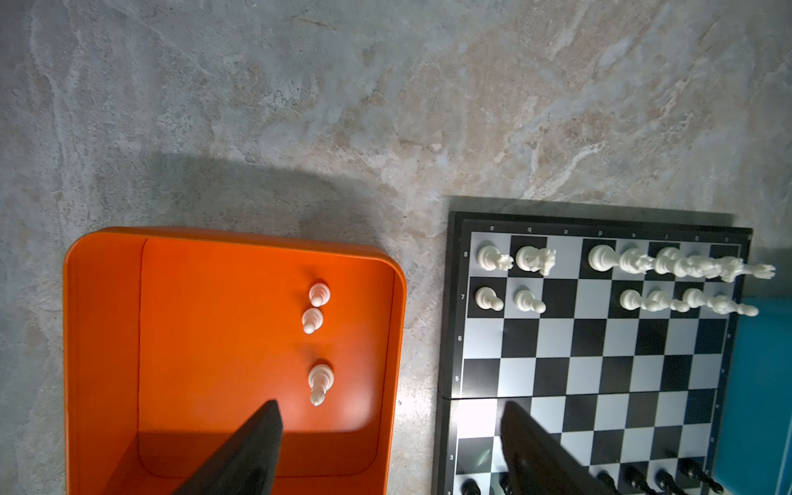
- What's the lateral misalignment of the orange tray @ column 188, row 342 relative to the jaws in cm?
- Left: 15.0 cm
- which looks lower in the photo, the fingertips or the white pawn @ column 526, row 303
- The fingertips
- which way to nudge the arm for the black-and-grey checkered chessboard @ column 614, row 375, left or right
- Right
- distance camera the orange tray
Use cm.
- ~21.0 cm
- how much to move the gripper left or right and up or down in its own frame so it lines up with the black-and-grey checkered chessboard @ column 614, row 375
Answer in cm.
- Right: 20.1 cm; down: 11.2 cm
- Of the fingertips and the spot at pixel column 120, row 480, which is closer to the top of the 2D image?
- The fingertips
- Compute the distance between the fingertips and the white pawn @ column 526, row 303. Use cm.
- ~16.3 cm
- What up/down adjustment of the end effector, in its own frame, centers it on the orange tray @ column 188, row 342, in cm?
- Down: 6.2 cm
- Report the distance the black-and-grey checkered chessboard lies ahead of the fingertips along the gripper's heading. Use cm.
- ~11.1 cm
